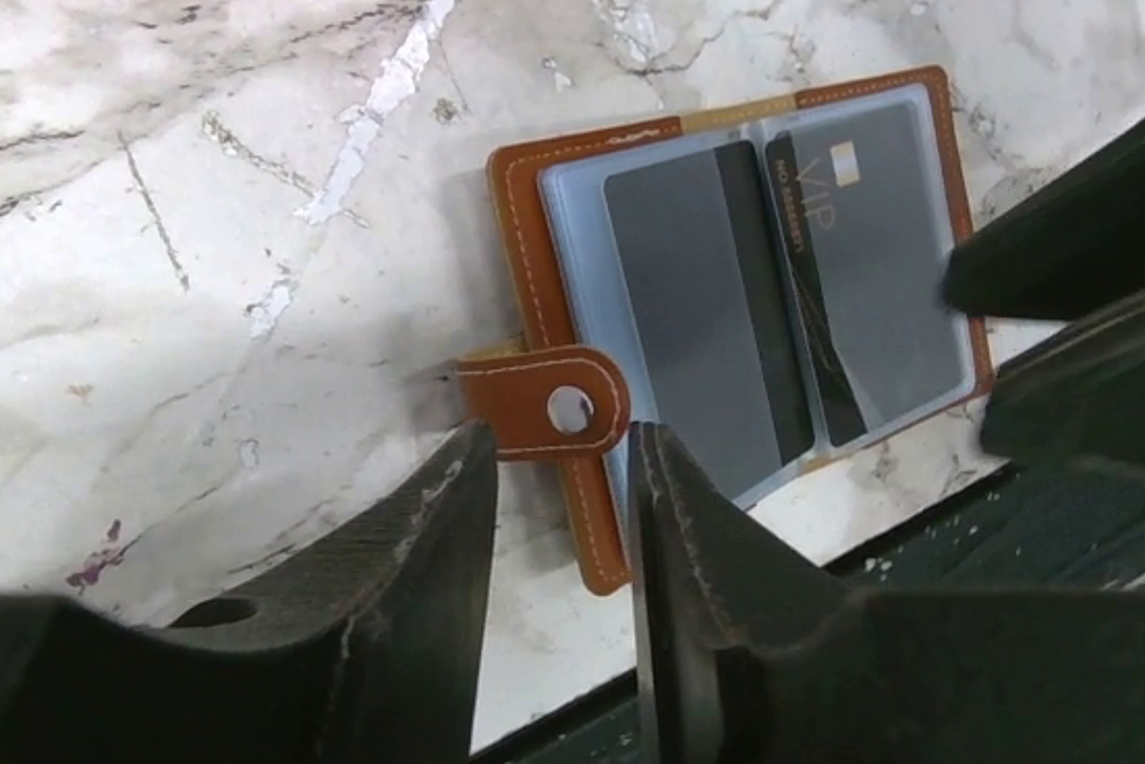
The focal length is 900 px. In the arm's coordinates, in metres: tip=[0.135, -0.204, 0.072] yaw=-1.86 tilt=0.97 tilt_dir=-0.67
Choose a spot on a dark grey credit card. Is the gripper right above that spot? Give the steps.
Dark grey credit card: pixel (695, 239)
Where the gripper would land: (443, 410)
Offset right in the image ≈ 0.059 m
Offset up in the image ≈ 0.040 m
Image right, in the arm's axes = (cos(yaw), sin(yaw)) = (cos(-1.86), sin(-1.86)) = (-0.285, -0.958)
Image up, in the arm's axes = (-sin(yaw), cos(yaw)) = (0.958, -0.285)
Move = offset right × image right + offset up × image up = 0.059 × (-0.285, -0.958) + 0.040 × (0.958, -0.285) = (0.022, -0.068) m
Target = tip + move = (0.135, -0.204) + (0.022, -0.068) = (0.157, -0.272) m
Length of the move = √(0.022² + (-0.068)²) = 0.071 m
Lined up (within 0.02 m)? 0.071 ≥ 0.02, so no
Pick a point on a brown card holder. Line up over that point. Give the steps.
Brown card holder: pixel (513, 374)
Where the gripper would land: (443, 410)
Offset right in the image ≈ 0.006 m
Offset up in the image ≈ 0.009 m
Image right, in the arm's axes = (cos(yaw), sin(yaw)) = (cos(-1.86), sin(-1.86)) = (-0.285, -0.958)
Image up, in the arm's axes = (-sin(yaw), cos(yaw)) = (0.958, -0.285)
Move = offset right × image right + offset up × image up = 0.006 × (-0.285, -0.958) + 0.009 × (0.958, -0.285) = (0.007, -0.008) m
Target = tip + move = (0.135, -0.204) + (0.007, -0.008) = (0.142, -0.212) m
Length of the move = √(0.007² + (-0.008)²) = 0.011 m
Lined up already (within 0.02 m)? 0.011 < 0.02, so yes
